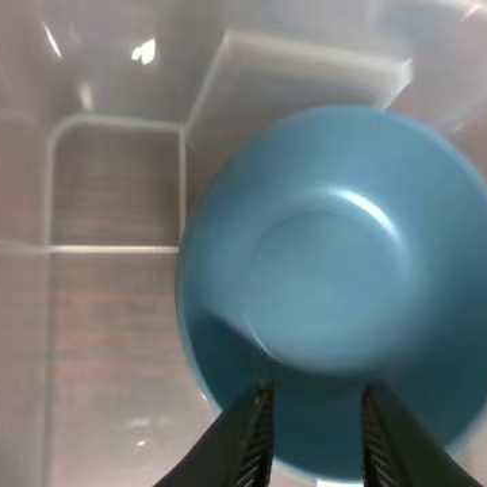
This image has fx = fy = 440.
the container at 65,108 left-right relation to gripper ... Left.
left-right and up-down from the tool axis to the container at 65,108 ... Left 12.9 cm, up 3.4 cm.
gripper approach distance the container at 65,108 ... 17.1 cm.
